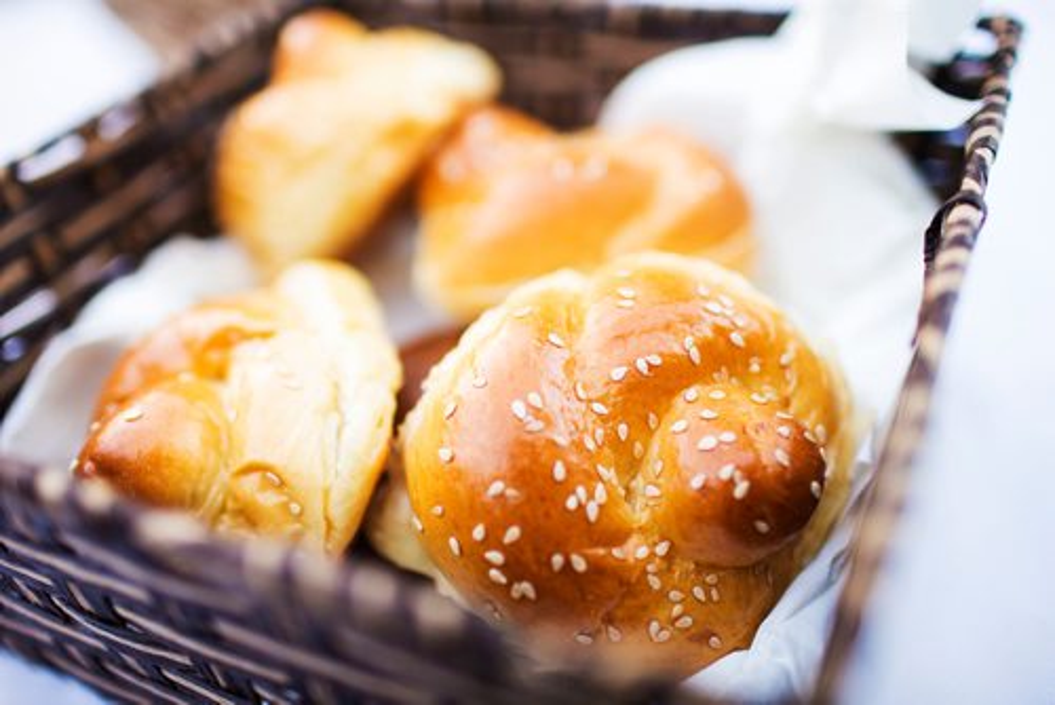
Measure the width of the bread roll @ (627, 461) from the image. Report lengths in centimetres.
9.0 cm

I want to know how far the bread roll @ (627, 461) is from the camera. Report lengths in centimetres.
27.0 cm

